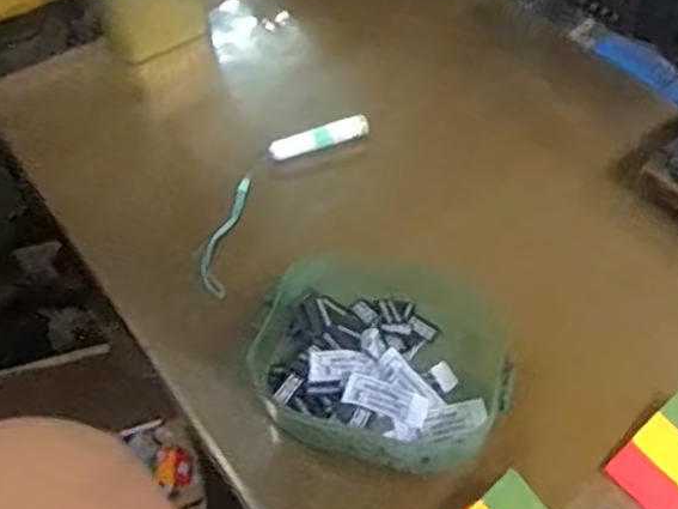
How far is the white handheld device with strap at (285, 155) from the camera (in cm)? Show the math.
Edges: (361, 114), (204, 288)
Physical size ~ 19.0 cm
Size in pixels = sqrt((361 - 204)**2 + (288 - 114)**2) = 234 px
Focal length ~ 740 px
Depth = focal length * physical size / size in pixels = 740 * 19.0 / 234 = 60.1 cm
